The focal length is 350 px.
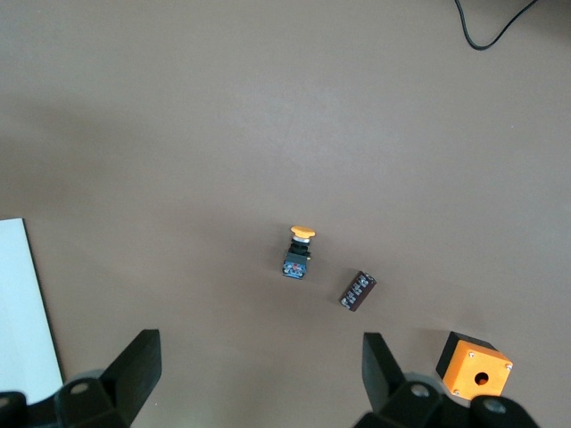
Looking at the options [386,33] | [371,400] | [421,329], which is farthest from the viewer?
[421,329]

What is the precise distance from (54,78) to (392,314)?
675mm

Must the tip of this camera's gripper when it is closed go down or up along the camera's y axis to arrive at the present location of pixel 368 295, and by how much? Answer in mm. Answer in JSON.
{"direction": "down", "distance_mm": 74}

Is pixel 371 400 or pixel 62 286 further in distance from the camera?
pixel 62 286

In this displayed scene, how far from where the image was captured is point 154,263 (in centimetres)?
58.4

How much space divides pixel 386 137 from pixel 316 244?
204 mm

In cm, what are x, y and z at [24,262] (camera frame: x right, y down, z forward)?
(-43.8, 7.9, 56.8)

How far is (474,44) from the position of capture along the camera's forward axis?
519 millimetres

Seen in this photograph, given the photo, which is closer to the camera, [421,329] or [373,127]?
[373,127]

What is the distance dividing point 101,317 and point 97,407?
581 mm

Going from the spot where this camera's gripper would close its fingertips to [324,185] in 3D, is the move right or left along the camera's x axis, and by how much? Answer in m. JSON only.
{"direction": "right", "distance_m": 0.069}

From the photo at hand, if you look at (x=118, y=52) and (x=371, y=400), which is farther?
(x=118, y=52)

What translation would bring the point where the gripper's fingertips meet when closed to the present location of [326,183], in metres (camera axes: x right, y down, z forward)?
(0.072, -0.111, 0.392)

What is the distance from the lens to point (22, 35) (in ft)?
1.792

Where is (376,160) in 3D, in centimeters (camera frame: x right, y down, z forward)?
(14.1, -8.8, 54.8)

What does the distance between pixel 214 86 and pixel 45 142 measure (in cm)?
29.9

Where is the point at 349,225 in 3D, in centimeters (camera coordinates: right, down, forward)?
(10.0, 1.6, 56.2)

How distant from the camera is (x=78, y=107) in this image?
21.92 inches

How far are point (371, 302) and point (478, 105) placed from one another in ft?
1.168

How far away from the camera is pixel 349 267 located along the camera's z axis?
1.874 ft

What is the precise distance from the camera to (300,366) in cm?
59.7

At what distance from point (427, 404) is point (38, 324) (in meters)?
0.673

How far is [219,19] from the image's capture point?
0.531 m

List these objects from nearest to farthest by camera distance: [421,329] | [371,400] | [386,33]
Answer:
[371,400] < [386,33] < [421,329]

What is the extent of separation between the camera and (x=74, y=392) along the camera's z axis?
10.4cm

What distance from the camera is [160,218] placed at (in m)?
0.574

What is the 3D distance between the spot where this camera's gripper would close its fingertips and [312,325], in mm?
444
